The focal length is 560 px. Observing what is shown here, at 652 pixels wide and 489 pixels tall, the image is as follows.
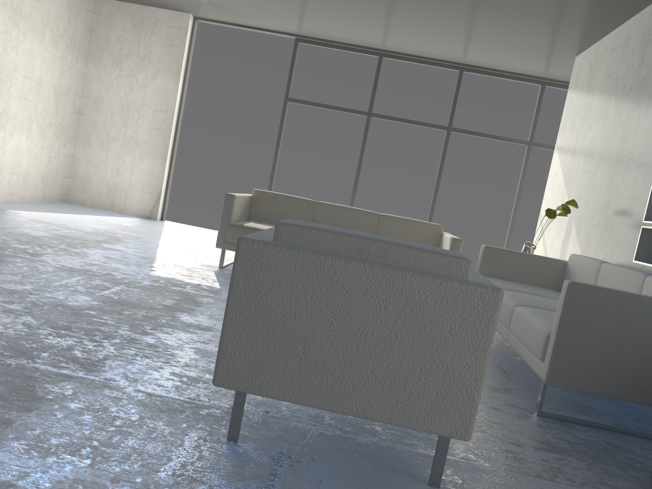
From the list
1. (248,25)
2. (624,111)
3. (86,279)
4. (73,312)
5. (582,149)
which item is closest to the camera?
(73,312)

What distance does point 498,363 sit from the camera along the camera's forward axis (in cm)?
314

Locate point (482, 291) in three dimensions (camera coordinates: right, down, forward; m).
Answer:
(0.42, 0.13, 1.53)

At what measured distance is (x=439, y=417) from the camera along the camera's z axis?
157 cm

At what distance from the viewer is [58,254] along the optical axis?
3802mm

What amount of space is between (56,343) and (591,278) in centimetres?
302

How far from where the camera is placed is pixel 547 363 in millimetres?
2340

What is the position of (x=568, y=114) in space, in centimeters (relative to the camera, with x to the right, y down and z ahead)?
(233, -125, 541)

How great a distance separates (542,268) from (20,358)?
3.35 metres

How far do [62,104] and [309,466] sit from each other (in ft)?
20.4

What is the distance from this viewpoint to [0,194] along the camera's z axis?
5.78m

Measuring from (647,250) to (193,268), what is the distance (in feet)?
10.1

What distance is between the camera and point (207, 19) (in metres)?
6.79

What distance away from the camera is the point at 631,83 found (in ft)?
13.5

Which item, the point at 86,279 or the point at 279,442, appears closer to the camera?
the point at 279,442

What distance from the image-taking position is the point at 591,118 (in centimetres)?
477

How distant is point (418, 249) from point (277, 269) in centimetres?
40

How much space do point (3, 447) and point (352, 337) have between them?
92cm

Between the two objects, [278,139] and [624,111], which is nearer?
[624,111]

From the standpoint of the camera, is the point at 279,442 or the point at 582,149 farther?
the point at 582,149

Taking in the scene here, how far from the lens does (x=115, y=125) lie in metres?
6.87

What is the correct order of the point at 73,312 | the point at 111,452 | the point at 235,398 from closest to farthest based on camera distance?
the point at 111,452
the point at 235,398
the point at 73,312

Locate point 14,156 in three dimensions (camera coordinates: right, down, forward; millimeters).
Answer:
(-3242, -919, 5885)
